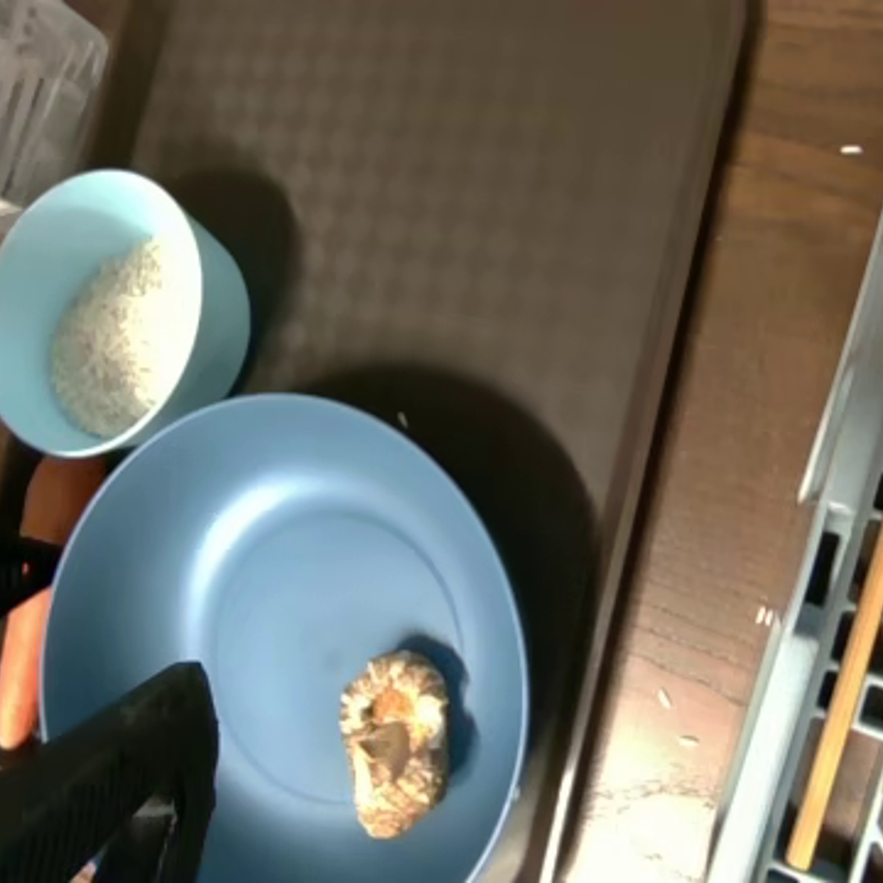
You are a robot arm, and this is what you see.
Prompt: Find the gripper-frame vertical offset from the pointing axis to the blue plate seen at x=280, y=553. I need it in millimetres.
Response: 110 millimetres down.

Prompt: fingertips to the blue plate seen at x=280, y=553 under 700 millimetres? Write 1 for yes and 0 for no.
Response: 1

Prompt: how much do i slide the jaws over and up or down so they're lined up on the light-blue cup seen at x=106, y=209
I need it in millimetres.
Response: 199 millimetres left, then 19 millimetres up.

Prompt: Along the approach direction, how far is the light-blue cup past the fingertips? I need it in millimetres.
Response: About 278 millimetres.

